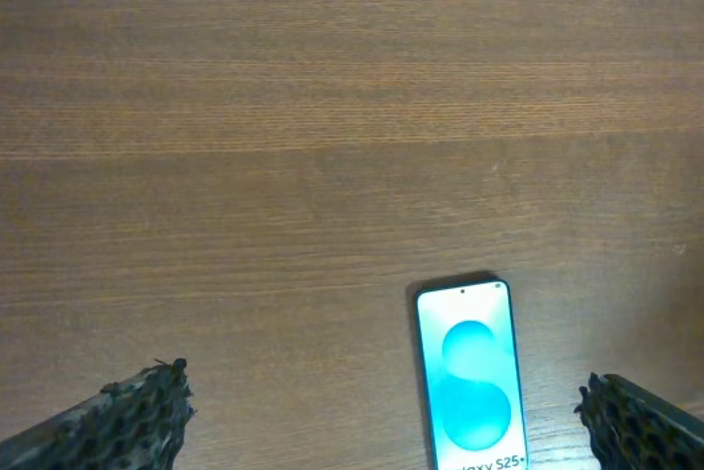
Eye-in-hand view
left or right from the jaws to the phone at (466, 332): right
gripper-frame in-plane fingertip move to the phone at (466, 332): right: 0.055 m / down: 0.135 m
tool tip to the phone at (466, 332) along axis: 0.194 m
